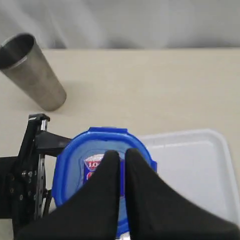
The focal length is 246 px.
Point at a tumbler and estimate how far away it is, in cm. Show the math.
Position in the image: (30, 72)
Opposite edges: (3, 43), (66, 96)
Size in the image = sqrt((66 - 3)^2 + (96 - 43)^2) = 82 px
True size: about 16.5 cm
Depth = focal length * true size / size in the image = 246 * 16.5 / 82 = 49.5 cm
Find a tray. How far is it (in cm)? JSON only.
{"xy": [192, 170], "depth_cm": 38.3}
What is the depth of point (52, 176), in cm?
45.3
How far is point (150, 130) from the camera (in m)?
0.446
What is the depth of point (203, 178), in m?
0.372
